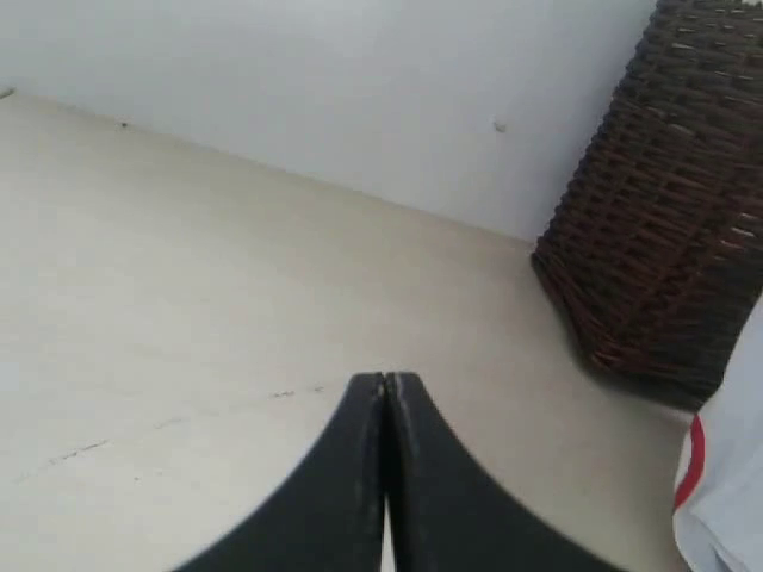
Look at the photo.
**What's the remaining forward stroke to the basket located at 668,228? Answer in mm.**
325 mm

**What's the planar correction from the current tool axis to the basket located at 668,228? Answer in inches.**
right: 8.5 in, then down: 2.5 in

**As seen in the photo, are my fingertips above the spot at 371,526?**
yes

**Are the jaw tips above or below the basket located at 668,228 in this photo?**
below

